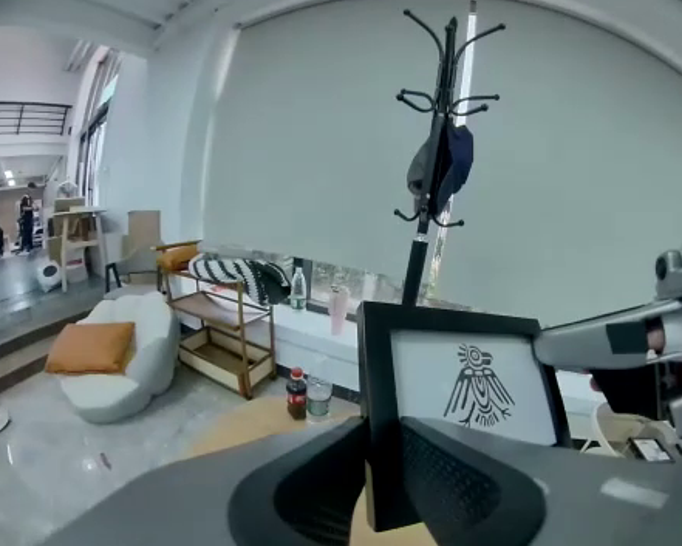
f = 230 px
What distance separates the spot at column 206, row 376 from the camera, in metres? about 1.356 metres
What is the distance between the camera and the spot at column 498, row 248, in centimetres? about 100.9 centimetres
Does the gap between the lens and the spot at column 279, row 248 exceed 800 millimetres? yes
